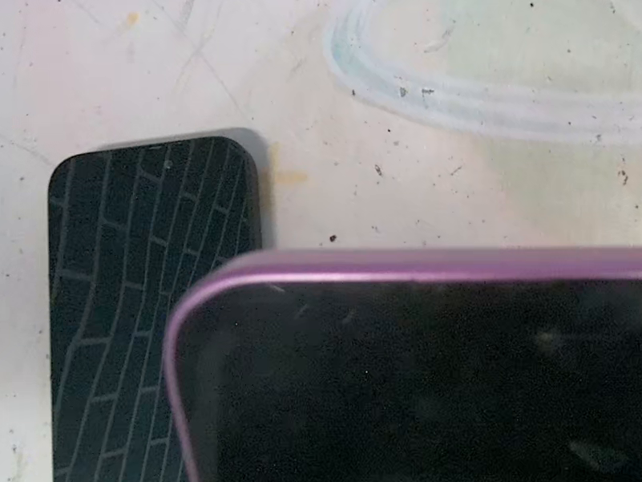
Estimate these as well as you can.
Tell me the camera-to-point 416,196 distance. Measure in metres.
0.197 m
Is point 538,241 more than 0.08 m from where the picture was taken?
Yes
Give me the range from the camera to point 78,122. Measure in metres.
0.244 m
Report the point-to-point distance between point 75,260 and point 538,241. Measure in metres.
0.163 m
